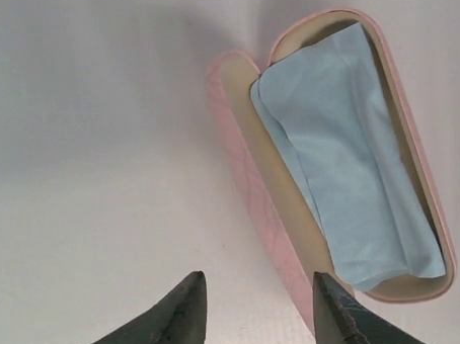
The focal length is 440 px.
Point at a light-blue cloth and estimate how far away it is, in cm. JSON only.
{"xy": [316, 93], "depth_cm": 22.0}
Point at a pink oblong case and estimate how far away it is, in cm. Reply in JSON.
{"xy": [292, 238], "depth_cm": 25.0}
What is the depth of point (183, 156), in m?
0.222
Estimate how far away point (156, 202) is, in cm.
22.0
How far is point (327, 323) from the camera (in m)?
0.104
